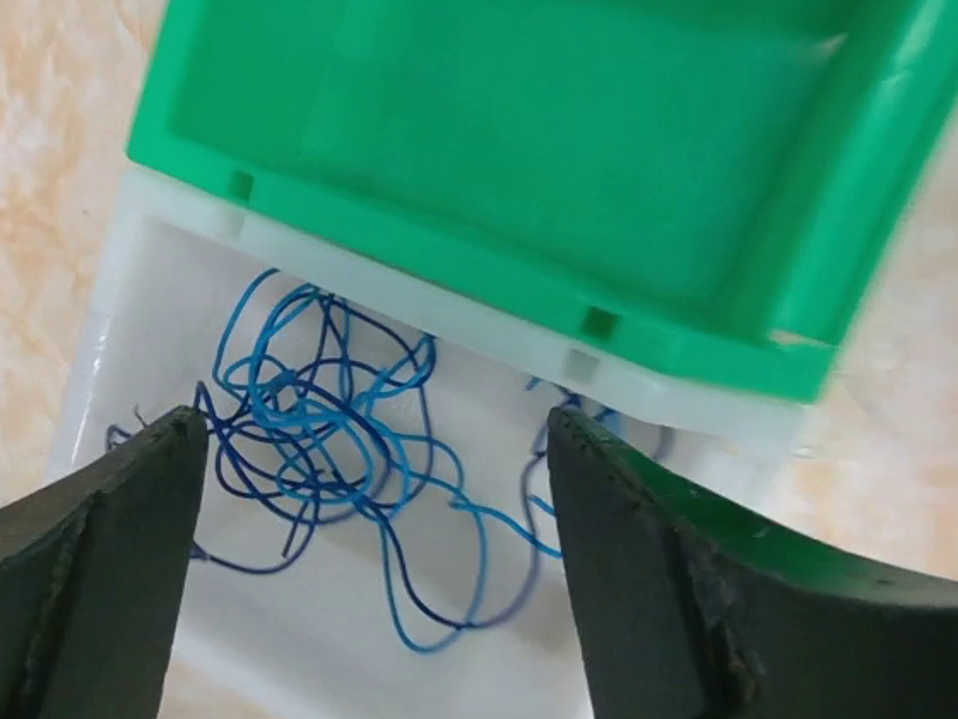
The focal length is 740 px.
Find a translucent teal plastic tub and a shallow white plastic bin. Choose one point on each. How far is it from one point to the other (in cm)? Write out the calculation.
Translucent teal plastic tub: pixel (601, 118), depth ≈ 22.1 cm
Shallow white plastic bin: pixel (289, 634), depth ≈ 20.7 cm
Offset across the image ≈ 17.5 cm
Depth offset = 22.1 - 20.7 = 1.4 cm
Straight-line distance = √(offset across the image² + depth offset²) = √(17.5² + 1.4²) = 17.6 cm
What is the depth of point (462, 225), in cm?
23.4
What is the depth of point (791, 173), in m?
0.19
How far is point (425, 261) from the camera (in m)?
0.17
